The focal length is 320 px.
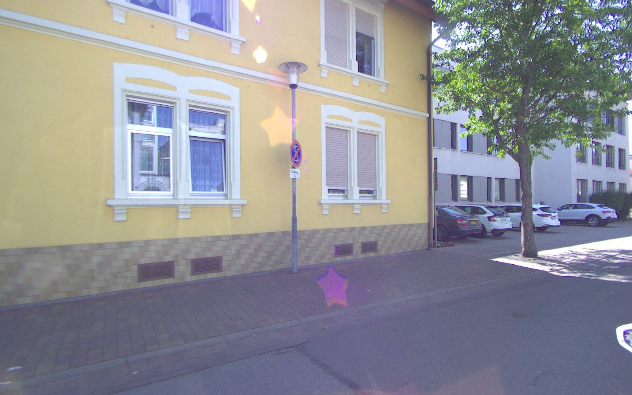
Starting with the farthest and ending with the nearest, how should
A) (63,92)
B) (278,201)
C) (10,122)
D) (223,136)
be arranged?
(278,201) > (223,136) > (63,92) > (10,122)

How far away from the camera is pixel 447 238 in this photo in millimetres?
11870

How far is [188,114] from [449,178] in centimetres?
1814

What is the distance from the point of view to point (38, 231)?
5.04 metres

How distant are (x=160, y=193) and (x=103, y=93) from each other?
73.4 inches

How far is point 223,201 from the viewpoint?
676cm

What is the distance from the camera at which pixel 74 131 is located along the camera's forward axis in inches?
210

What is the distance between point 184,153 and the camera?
20.8 ft

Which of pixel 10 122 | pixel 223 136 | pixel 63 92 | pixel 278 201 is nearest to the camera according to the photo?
pixel 10 122

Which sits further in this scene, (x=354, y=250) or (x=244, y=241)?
(x=354, y=250)

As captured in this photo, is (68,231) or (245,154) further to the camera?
(245,154)

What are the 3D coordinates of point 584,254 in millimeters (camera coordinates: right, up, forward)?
(7442, -1479, 9057)

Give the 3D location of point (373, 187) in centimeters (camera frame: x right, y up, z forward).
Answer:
(161, 34, 943)

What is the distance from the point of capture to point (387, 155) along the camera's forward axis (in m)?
9.60

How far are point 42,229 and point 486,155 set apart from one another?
24.9 m

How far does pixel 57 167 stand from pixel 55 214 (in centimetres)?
72

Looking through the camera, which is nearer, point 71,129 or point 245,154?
point 71,129

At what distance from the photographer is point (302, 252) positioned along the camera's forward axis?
7.86 metres

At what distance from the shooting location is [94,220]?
17.9ft

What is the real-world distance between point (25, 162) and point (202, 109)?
3.20 m

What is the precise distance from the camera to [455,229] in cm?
1288

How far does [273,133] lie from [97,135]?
11.2 feet

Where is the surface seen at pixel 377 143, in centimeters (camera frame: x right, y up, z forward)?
(172, 160, 945)
